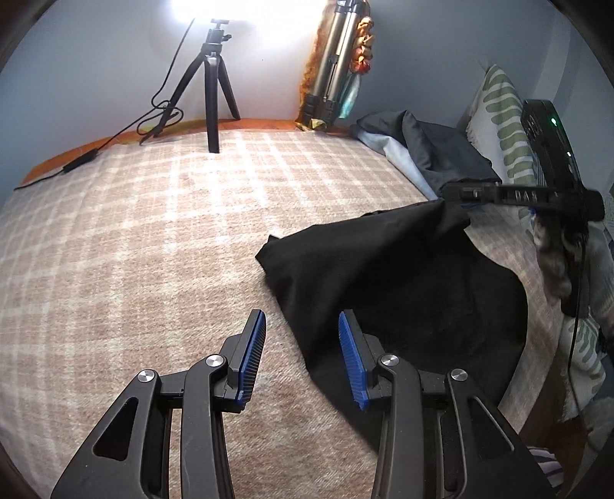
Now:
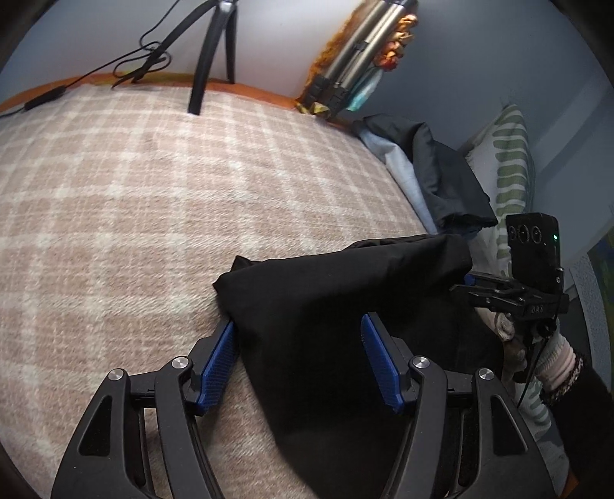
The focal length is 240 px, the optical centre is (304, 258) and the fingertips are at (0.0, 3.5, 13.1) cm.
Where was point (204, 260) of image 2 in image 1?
[245, 249]
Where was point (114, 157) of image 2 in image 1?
[163, 195]
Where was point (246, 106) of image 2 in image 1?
[254, 137]
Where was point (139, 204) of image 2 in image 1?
[191, 221]
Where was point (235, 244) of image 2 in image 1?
[265, 236]
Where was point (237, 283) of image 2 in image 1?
[270, 253]
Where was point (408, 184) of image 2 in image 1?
[407, 168]
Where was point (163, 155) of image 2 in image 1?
[200, 187]
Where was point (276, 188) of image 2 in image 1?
[291, 194]
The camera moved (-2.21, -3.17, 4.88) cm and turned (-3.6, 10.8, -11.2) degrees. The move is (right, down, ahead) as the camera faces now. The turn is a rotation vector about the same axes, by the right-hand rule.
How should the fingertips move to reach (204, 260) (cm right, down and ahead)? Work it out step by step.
In image 1: (245, 249)
Lens distortion: small
Corrected for the turn = (245, 249) rotated by (3.6, -10.8, 11.2) degrees = (199, 216)
Shift in y = 216 − 260 = -44 px
Pixels from centre = 216 − 258 = -42 px
Depth = (focal length × move down − pixels from centre × move ahead) / shift = (240 × (-3.17) − (-42) × 4.88) / (-44) = (-760.8 − (-204.96)) / (-44) = -555.84 / (-44) = 12.6 cm
Right of the camera ≈ -5.6 cm
Down from the camera ≈ 0.1 cm
From the fingertips = (right, down, depth) − fingertips = (-5.6, 0.1, 12.6) − (0.0, 3.5, 13.1) = (-5.6, -3.4, -0.5) cm
Between the fingers? no
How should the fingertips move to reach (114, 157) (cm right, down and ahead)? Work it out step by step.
In image 1: (163, 195)
Lens distortion: too large to triangulate
Estimated depth ≈ 12.2 cm
Right of the camera ≈ -14.0 cm
Down from the camera ≈ -7.4 cm
From the fingertips = (right, down, depth) − fingertips = (-14.0, -7.4, 12.2) − (0.0, 3.5, 13.1) = (-14.0, -10.9, -0.9) cm
Between the fingers? no
